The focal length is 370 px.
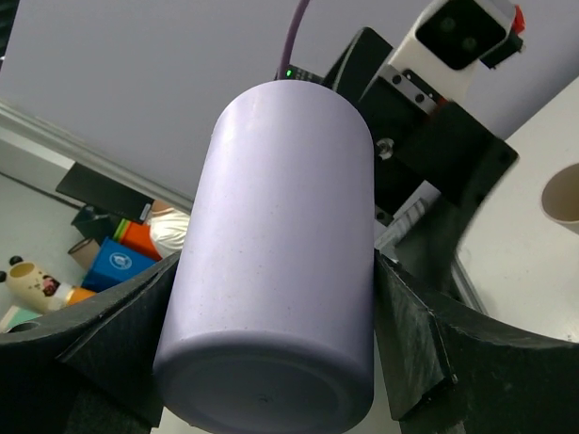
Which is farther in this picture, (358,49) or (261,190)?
(358,49)

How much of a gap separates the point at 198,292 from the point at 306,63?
657mm

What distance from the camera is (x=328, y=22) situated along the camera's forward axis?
639mm

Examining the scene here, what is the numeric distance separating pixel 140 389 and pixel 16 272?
2.777 meters

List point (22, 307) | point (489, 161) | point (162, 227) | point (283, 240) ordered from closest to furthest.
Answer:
point (283, 240)
point (489, 161)
point (162, 227)
point (22, 307)

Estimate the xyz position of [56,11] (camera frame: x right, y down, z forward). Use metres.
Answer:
(-0.395, -0.347, 0.619)

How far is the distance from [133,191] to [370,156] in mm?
856

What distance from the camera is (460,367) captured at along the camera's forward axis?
0.067 metres

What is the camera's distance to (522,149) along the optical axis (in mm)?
702

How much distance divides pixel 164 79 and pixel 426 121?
0.584 m

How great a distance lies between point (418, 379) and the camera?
0.089 meters

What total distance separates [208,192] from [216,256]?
0.032 m

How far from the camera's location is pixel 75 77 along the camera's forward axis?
2.246 ft

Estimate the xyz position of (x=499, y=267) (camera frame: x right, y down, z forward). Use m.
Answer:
(0.362, 0.088, 0.632)

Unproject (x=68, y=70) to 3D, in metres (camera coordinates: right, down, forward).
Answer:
(-0.408, -0.271, 0.676)

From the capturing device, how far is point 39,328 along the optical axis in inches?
2.88

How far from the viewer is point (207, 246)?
0.115 m

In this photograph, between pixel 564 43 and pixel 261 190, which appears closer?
pixel 261 190

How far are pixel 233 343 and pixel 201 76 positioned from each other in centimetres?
67.5

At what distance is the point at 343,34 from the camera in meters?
0.650

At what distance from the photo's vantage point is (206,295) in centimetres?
10.1

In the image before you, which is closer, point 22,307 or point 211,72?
point 211,72

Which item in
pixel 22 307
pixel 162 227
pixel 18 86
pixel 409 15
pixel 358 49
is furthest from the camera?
pixel 22 307
